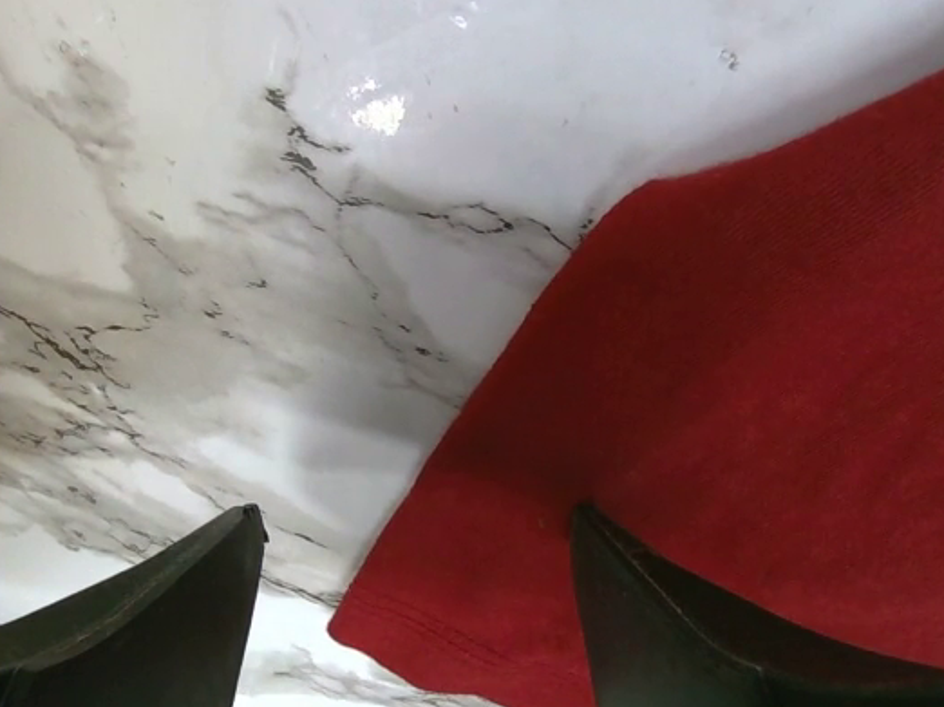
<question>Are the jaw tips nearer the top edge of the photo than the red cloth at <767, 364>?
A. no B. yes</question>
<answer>A. no</answer>
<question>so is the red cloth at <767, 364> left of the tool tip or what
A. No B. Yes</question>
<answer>A. No</answer>
